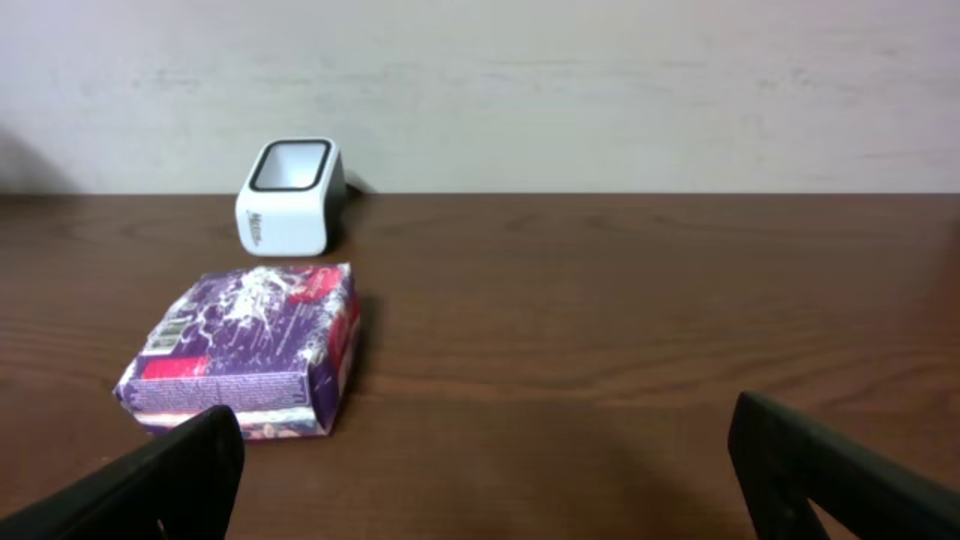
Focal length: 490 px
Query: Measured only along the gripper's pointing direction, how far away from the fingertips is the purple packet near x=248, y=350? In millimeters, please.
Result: Approx. 161 millimeters.
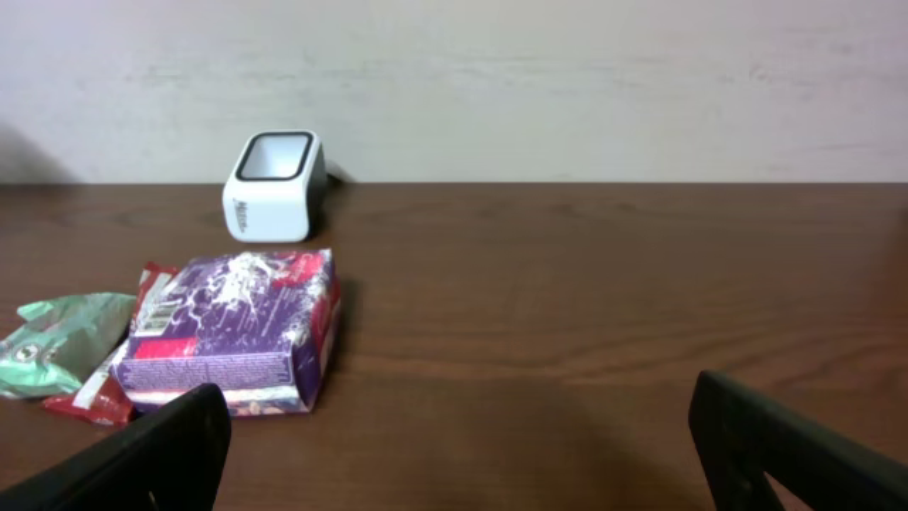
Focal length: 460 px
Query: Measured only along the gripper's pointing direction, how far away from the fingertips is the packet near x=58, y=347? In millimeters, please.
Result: Approx. 173 millimeters.
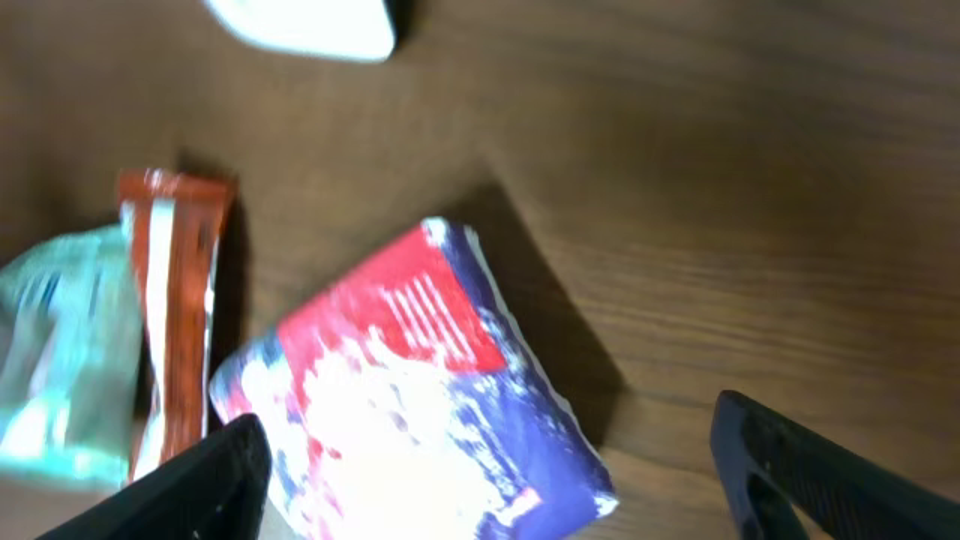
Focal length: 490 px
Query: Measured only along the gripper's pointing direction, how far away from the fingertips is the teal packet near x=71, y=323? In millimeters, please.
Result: Approx. 116 millimeters.
